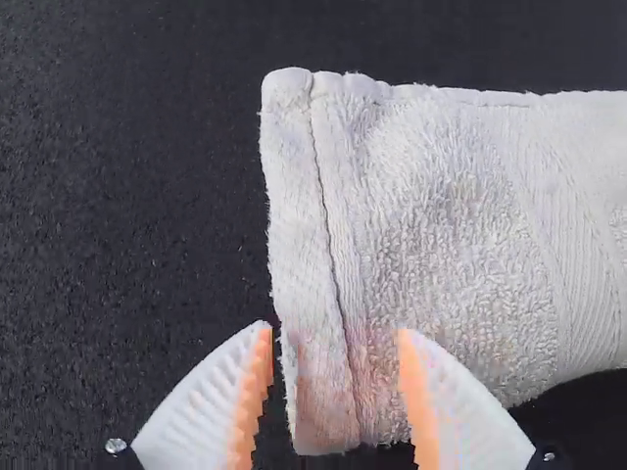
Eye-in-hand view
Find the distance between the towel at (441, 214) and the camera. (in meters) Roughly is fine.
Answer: About 0.13 metres.
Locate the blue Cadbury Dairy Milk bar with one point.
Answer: Not in view.
